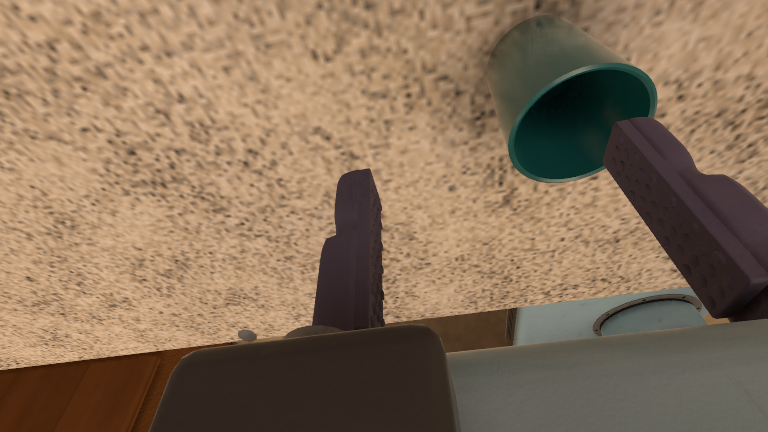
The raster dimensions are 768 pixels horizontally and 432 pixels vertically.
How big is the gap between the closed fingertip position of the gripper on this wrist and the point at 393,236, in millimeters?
246

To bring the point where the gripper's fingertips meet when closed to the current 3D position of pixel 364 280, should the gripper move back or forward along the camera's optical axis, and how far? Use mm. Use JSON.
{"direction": "back", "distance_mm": 34}

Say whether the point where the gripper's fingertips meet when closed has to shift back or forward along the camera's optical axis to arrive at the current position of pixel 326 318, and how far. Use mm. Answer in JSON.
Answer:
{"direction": "back", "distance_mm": 40}

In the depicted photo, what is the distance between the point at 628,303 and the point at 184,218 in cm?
64.9

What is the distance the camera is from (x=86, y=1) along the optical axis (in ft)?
0.668

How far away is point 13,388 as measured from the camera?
2.037 m

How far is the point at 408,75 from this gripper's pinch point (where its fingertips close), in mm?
148

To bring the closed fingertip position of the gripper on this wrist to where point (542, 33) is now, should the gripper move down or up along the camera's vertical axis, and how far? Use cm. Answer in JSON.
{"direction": "up", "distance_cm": 8.9}

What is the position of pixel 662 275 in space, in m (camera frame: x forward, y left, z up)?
(0.422, -0.335, -0.072)

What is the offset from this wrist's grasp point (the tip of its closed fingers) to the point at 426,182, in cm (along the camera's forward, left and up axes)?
(19.0, -4.0, 1.9)

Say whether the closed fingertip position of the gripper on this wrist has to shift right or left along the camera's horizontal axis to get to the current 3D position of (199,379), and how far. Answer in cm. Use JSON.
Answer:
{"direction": "left", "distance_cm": 1.8}

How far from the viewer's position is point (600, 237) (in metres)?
0.368

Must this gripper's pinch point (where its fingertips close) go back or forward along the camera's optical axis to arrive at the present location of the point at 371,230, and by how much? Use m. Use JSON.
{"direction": "back", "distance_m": 0.022}

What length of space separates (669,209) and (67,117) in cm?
35.5

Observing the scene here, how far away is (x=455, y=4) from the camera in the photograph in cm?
20.7

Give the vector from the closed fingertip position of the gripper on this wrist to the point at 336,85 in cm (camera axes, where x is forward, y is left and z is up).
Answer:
(12.4, 3.1, 8.0)

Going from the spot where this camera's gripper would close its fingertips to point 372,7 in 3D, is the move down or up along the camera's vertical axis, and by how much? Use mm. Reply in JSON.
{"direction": "up", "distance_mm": 113}

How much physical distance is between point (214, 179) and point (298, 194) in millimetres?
72

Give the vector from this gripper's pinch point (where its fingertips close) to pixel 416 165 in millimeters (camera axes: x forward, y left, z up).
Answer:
(176, -29, 32)

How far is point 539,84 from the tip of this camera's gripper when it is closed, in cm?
10.2
